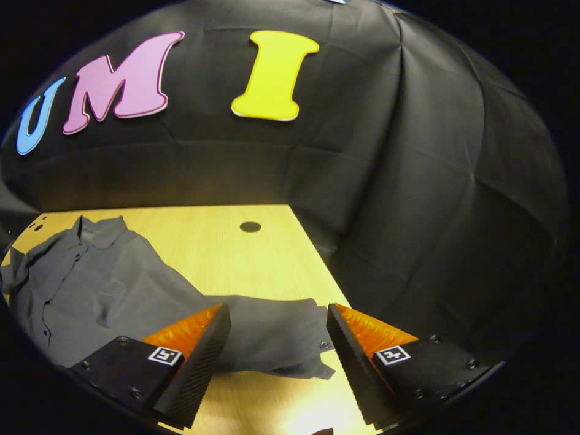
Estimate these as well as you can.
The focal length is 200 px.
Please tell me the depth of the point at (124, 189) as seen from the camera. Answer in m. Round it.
0.44 m.
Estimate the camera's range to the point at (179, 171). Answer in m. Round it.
0.48 m.
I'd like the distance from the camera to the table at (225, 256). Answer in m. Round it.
0.38 m.
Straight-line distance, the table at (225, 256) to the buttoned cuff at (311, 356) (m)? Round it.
0.27 m.
